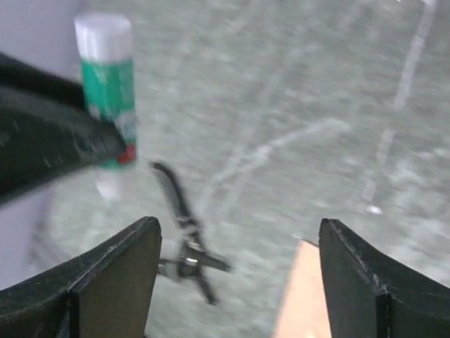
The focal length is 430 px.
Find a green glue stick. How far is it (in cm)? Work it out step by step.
Position in the image: (104, 29)
Endpoints: (88, 108), (134, 102)
Apparent size = √((134 − 88)² + (108 − 102)²) = 46 px
True size ≈ 1.7 cm
Distance = focal length × true size ÷ apparent size = 430 × 1.7 ÷ 46 = 15.9 cm
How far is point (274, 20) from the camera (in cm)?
40.3
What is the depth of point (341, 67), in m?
0.356
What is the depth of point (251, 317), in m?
0.414
